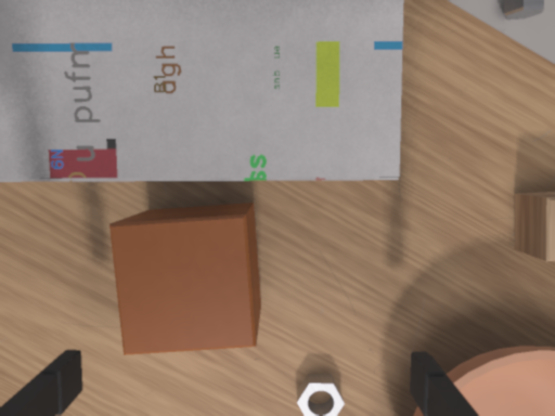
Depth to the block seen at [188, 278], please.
about 13.4 cm
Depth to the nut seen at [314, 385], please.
about 17.2 cm
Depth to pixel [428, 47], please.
about 16.7 cm
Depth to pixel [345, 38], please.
about 13.3 cm
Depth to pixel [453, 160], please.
about 17.1 cm
